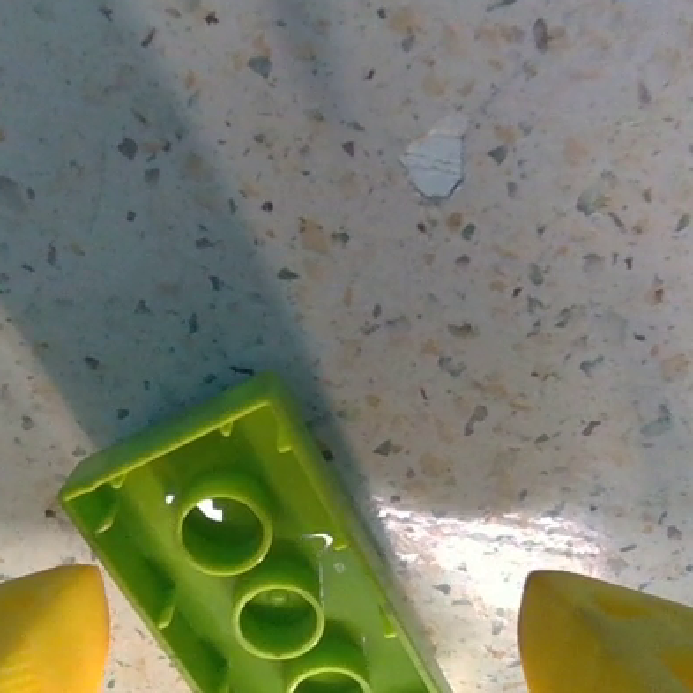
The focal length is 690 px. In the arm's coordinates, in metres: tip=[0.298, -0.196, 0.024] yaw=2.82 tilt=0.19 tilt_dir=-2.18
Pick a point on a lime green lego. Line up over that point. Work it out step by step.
Lime green lego: pixel (267, 593)
Going straight down, the gripper lands at: (310, 595)
Error right in the picture ≈ -0.007 m
Error up in the picture ≈ -0.001 m
Picture right, in the arm's axes = (cos(yaw), sin(yaw)) = (cos(2.82), sin(2.82)) = (-0.949, 0.316)
Picture up, in the arm's axes = (-sin(yaw), cos(yaw)) = (-0.316, -0.949)
Move = error right × picture right + error up × picture up = -0.007 × (-0.949, 0.316) + (-0.001) × (-0.316, -0.949) = (0.007, -0.001) m
New position = tip + move = (0.298, -0.196) + (0.007, -0.001) = (0.305, -0.197) m
Distance to move = √(0.007² + (-0.001)²) = 0.007 m
Lined up before the move (within 0.02 m)? 0.007 < 0.02, so yes
